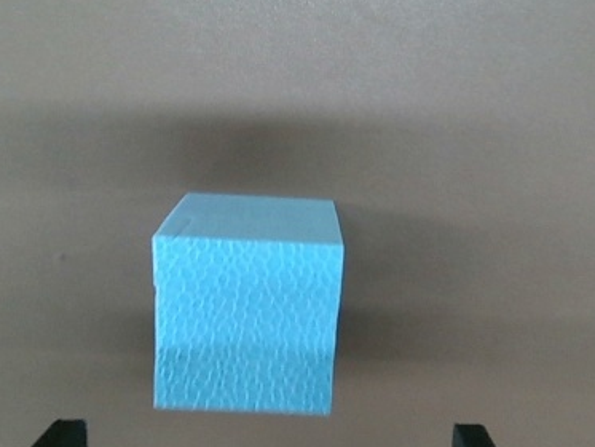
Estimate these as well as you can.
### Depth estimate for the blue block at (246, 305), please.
~208 mm.

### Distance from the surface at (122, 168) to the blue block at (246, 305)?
~89 mm.

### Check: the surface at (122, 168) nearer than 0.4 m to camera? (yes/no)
Yes.

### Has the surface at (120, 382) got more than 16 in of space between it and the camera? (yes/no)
No.

